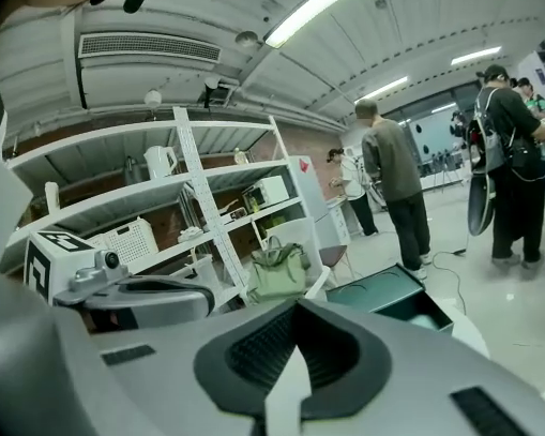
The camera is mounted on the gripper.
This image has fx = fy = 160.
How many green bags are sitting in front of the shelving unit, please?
There is one green bag in front of the shelving unit.
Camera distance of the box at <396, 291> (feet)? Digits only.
1.0
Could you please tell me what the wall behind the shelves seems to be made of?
The wall behind the shelves seems to be made of brick.
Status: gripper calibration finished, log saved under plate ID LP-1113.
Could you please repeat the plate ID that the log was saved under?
LP-1113
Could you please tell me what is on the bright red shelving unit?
The shelving unit is actually white, and it holds things such as a kettle and a basket.
